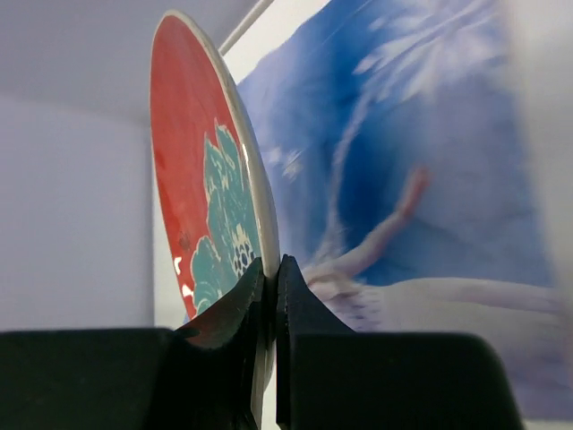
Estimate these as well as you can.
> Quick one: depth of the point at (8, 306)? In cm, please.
70 centimetres
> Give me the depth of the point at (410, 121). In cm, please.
30 centimetres
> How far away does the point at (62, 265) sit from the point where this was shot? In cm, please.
76 centimetres
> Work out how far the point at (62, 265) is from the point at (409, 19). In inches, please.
31 inches
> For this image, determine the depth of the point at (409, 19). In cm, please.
31 centimetres
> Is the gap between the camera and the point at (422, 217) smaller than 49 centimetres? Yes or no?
yes
